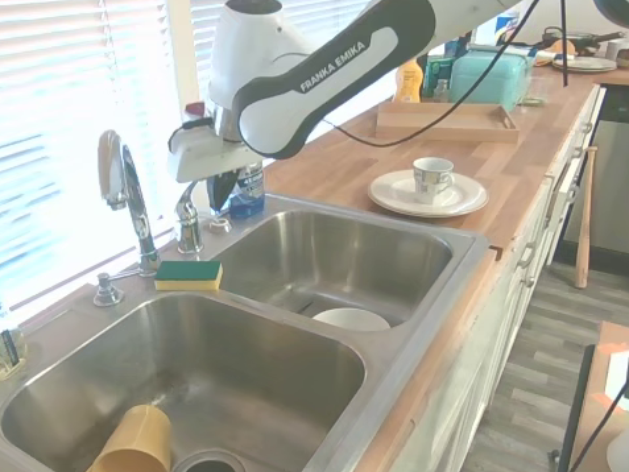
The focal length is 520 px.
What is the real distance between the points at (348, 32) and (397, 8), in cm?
5.2
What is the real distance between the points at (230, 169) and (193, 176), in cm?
6.8
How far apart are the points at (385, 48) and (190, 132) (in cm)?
31.3
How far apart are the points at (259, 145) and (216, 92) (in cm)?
13.7
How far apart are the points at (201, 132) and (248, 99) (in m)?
0.164
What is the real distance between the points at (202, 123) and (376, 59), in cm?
28.8
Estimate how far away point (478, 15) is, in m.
0.520
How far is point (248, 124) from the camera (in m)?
0.611
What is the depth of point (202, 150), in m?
0.757
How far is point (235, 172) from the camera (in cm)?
84.2
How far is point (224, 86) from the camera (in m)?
0.691
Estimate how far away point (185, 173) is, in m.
0.766
